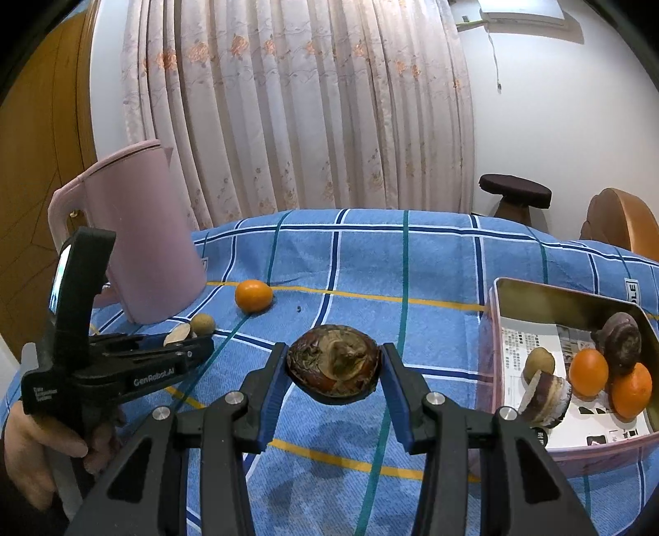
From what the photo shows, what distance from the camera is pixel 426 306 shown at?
0.23m

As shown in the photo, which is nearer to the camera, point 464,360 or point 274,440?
point 274,440

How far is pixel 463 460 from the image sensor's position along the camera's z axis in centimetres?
4.6

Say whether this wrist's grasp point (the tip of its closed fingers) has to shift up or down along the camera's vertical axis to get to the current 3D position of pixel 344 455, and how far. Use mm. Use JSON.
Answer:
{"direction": "down", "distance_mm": 67}

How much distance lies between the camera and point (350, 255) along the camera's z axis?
0.888ft

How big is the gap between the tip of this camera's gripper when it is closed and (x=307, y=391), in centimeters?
2.9

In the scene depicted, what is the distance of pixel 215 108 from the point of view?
66.0cm

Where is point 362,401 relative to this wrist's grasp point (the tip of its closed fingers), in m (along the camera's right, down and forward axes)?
(0.020, 0.044, 0.031)

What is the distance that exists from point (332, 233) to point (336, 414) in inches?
7.61

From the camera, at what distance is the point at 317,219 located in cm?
30.2

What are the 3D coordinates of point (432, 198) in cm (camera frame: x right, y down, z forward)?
(74.5, -64.0, 170.4)

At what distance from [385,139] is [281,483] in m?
1.41

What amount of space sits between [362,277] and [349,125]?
1.10 meters

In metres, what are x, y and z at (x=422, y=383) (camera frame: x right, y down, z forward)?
(0.033, 0.036, 0.084)

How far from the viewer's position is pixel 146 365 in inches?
4.34

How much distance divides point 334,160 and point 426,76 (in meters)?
1.08

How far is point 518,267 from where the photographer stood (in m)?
0.20

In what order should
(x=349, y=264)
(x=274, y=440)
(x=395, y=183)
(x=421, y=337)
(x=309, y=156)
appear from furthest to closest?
(x=395, y=183) > (x=309, y=156) > (x=349, y=264) > (x=421, y=337) > (x=274, y=440)

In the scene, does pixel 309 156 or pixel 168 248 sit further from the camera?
pixel 309 156

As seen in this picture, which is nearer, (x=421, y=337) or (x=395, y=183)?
(x=421, y=337)

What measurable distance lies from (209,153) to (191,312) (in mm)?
728

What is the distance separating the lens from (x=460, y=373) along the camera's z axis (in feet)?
0.54

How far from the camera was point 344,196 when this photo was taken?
1.20 metres

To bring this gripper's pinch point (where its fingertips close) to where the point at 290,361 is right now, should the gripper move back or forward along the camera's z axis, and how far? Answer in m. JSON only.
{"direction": "back", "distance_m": 0.019}

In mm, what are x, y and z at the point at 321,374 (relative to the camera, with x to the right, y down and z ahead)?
(-5, 38, 102)

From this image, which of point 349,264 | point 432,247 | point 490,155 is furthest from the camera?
point 490,155

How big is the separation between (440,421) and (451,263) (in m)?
0.20
